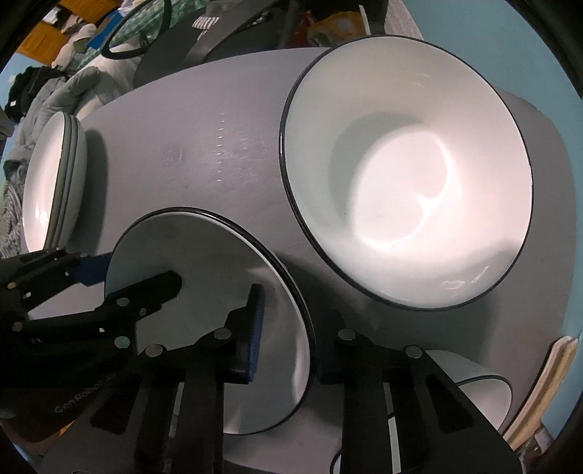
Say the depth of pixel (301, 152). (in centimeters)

The depth is 7.9 cm.

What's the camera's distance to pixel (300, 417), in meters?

The depth is 0.127 m.

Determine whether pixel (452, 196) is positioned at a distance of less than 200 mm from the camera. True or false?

true

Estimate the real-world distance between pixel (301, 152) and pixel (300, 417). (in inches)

~6.8 in

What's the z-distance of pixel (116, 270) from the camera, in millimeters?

Maybe 92 mm.

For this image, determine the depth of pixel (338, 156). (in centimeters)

Pixel (338, 156) sits about 10.5 cm away.

